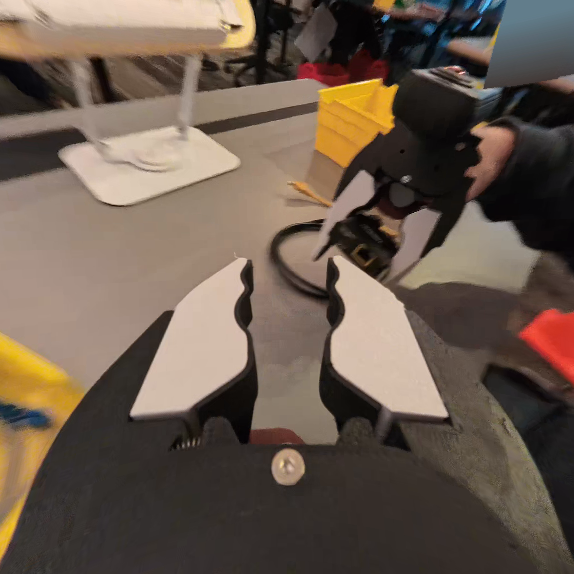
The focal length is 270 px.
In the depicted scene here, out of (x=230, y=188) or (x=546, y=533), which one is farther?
(x=230, y=188)

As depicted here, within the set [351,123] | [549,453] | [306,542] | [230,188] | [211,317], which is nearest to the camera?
[306,542]

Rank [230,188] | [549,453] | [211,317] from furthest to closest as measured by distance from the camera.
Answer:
[230,188], [549,453], [211,317]

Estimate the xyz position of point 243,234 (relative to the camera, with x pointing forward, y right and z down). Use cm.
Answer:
(36.4, -5.9, -7.3)

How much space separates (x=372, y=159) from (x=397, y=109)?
88mm

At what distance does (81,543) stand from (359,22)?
12.195 ft

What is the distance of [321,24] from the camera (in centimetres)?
280.9

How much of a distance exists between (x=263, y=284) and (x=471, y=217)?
0.413m

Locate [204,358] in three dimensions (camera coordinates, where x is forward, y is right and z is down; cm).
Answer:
(7.5, -2.3, 2.0)

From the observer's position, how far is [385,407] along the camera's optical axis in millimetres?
63

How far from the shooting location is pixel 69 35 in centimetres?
24.7

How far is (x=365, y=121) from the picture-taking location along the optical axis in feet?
1.418

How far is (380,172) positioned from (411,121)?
95 millimetres

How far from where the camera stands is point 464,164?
202 mm

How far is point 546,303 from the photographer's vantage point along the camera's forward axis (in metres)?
1.389

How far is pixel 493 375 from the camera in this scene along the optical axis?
0.336 metres

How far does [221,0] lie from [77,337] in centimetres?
44.1

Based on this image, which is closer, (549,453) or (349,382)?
(349,382)

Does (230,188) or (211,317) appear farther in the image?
(230,188)

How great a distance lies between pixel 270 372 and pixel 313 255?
0.128 meters

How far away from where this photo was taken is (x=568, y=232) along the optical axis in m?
0.268

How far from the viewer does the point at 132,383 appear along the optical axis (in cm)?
6.9

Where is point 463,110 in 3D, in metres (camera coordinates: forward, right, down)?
(0.133, 0.090, -0.090)
